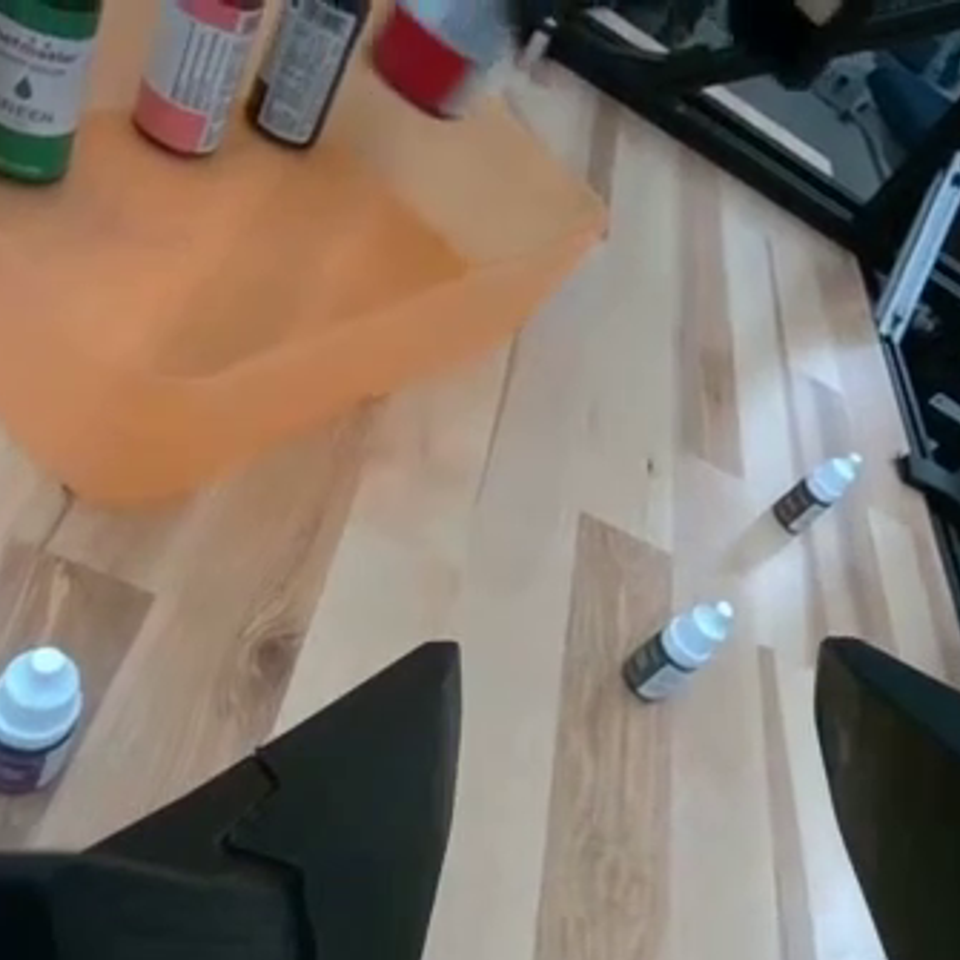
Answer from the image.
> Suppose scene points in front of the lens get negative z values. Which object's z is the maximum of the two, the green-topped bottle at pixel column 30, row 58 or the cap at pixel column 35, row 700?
the cap
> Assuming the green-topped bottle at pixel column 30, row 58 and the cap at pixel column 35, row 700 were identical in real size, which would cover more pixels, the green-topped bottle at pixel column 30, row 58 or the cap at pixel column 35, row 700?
the cap
